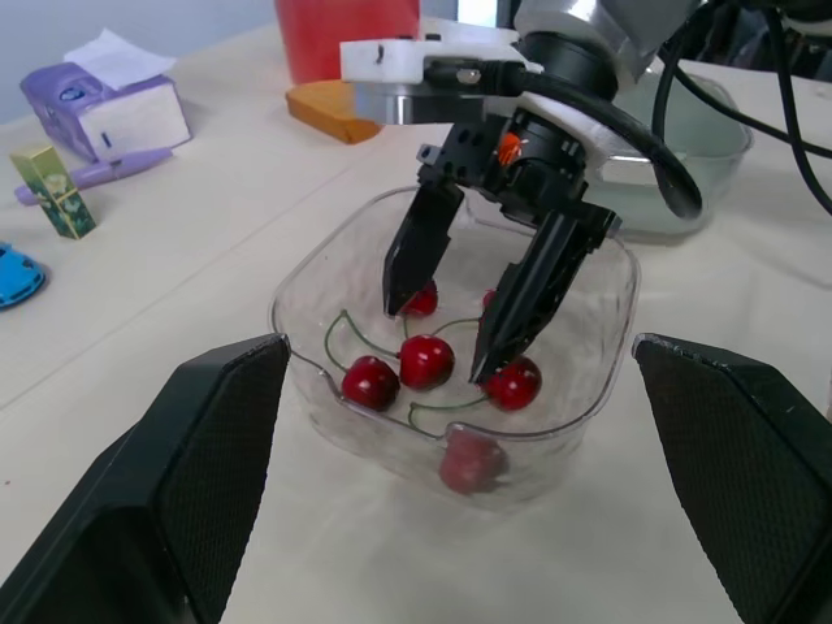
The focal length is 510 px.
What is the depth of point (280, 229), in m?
0.402
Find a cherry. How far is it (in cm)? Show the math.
Position in the image: (428, 363)
Edges: (401, 363), (454, 363)
Apparent span = 454 - 401 = 53 px
Actual span ≈ 3.0 cm
Distance from the camera = focal length * actual span / apparent span = 510 * 3.0 / 53 = 28.9 cm
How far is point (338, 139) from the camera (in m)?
0.504
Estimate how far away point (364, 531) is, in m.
0.229
